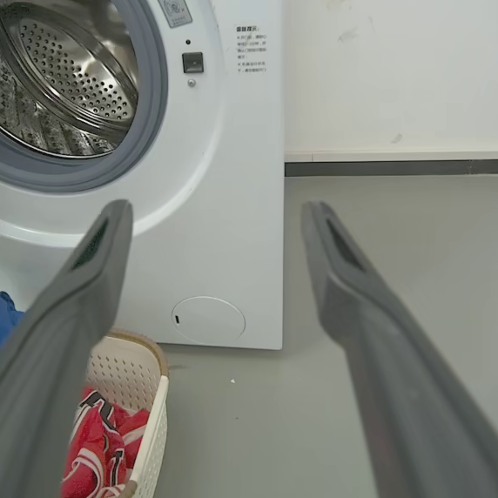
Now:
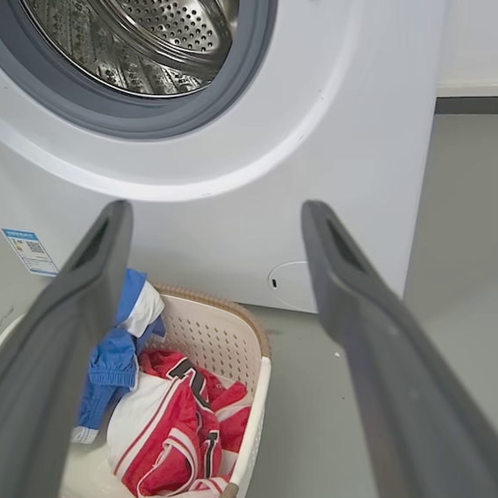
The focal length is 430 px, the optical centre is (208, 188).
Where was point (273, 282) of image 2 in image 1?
[176, 318]
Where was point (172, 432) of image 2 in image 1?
[82, 451]
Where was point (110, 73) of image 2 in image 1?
[32, 136]
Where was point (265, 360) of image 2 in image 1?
[161, 384]
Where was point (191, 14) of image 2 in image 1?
[108, 87]
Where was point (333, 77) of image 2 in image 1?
[211, 144]
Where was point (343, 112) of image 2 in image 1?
[219, 170]
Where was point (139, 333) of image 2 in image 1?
hidden
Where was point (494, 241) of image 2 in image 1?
hidden
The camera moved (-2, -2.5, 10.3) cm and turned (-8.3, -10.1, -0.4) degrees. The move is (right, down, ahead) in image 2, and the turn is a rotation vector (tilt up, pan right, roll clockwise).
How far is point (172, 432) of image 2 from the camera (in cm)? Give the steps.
In image 1: (82, 451)
Lens distortion: small
Without the rotation = (82, 451) rotated by (8.3, 10.1, 0.4) degrees = (166, 364)
Disparity in y = 364 - 432 = -68 px
Pixels from centre = 364 - 188 = 176 px
Depth = (focal length * move down - pixels from centre * move ahead) / disparity = (430 * (-2.5) - 176 * 10.3) / (-68) = (-1075 - 1812.8) / (-68) = -2887.8 / (-68) = 42.5 cm
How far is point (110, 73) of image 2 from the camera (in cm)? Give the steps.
In image 1: (32, 136)
Lens distortion: small
Without the rotation = (32, 136) rotated by (8.3, 10.1, 0.4) degrees = (112, 75)
Disparity in x = 112 - 110 = 2 px, too small to triangulate
Depth ~ 59.7 cm
